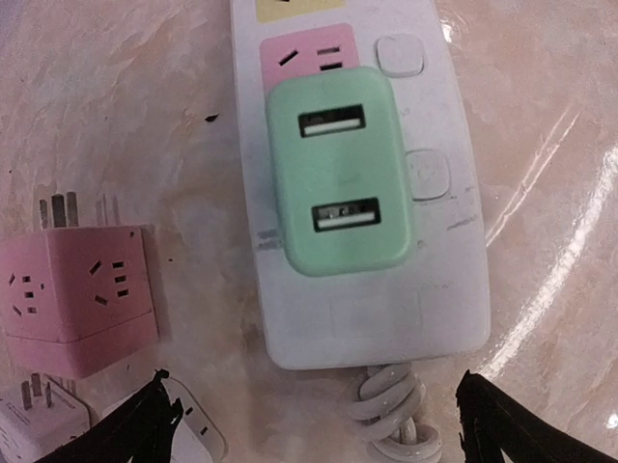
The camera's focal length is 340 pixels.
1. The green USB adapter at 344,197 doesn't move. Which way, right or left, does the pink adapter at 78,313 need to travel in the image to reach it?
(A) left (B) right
B
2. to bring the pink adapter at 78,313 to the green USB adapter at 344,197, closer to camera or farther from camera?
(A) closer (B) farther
A
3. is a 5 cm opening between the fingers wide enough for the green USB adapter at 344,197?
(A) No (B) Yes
B
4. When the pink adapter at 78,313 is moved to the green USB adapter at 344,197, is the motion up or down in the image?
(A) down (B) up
B
